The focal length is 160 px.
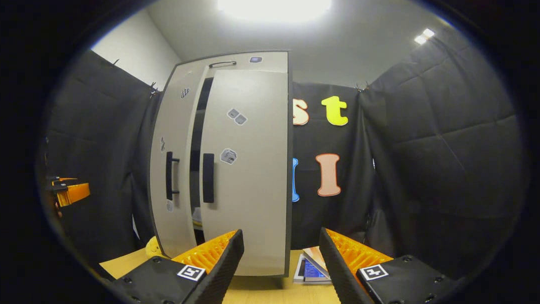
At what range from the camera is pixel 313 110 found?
109.7cm

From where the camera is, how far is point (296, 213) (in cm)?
95.3

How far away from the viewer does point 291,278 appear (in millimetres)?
483

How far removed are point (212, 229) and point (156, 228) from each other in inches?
10.56

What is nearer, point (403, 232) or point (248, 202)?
point (248, 202)

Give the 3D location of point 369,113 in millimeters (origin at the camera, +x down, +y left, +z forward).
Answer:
(-324, -696, 954)

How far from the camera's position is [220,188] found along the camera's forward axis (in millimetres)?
406

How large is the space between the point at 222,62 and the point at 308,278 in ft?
3.439

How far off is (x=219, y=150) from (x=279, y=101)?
0.249m

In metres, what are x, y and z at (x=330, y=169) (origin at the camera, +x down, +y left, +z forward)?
(0.127, -0.396, 0.998)

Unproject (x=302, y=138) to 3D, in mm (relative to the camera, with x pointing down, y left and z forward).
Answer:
(-104, -217, 1052)

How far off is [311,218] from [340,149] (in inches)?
22.06

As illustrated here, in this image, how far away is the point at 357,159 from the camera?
0.993 m

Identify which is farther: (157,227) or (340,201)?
(340,201)

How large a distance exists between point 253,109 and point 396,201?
89.8 cm

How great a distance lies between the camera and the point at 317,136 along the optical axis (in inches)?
41.40

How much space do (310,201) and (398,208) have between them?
568 millimetres

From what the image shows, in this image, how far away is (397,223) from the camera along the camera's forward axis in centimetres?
60.3

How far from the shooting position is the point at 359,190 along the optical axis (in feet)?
3.079

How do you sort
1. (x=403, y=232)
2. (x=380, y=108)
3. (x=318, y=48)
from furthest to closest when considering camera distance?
1. (x=318, y=48)
2. (x=380, y=108)
3. (x=403, y=232)

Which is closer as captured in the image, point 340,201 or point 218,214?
point 218,214

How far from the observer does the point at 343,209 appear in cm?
94.2

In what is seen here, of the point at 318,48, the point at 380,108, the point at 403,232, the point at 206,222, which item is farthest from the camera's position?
the point at 318,48
